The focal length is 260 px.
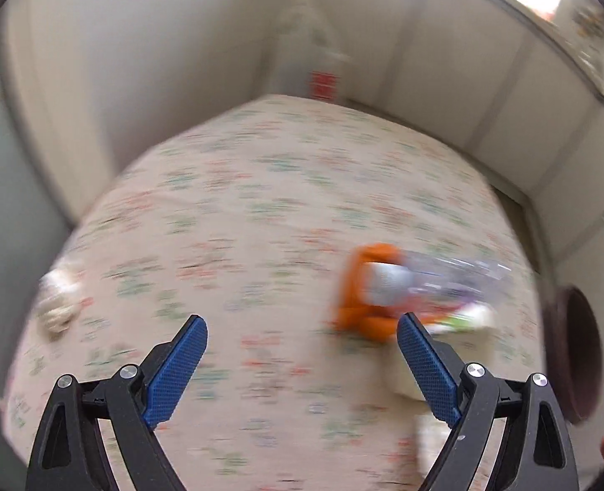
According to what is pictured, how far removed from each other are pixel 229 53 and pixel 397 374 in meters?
0.722

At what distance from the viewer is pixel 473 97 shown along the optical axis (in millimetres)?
654

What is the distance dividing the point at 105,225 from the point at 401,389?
0.329 meters

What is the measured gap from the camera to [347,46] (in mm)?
693

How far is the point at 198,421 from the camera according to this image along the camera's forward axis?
0.478 feet

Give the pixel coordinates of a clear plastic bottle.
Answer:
[441,282]

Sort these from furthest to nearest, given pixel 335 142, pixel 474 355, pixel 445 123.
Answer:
pixel 445 123, pixel 335 142, pixel 474 355

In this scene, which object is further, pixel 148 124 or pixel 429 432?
pixel 148 124

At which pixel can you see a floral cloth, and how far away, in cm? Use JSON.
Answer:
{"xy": [266, 206], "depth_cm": 26.7}

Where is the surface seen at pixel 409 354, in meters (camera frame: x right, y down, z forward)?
(0.044, 0.044, 0.091)

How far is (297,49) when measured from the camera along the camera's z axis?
59.3cm

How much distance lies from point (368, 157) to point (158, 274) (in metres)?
0.308

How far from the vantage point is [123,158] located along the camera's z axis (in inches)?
14.26

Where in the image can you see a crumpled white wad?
(57, 303)

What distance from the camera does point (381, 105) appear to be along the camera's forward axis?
2.764ft

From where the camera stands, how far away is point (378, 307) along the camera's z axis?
191 mm

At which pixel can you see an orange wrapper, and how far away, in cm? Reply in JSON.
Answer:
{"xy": [362, 294], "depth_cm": 18.1}

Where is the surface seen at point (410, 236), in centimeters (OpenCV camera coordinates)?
(12.5, -1.1, 27.8)

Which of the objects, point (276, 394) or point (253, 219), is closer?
point (276, 394)

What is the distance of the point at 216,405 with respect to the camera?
15.6cm

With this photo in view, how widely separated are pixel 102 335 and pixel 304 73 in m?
0.789
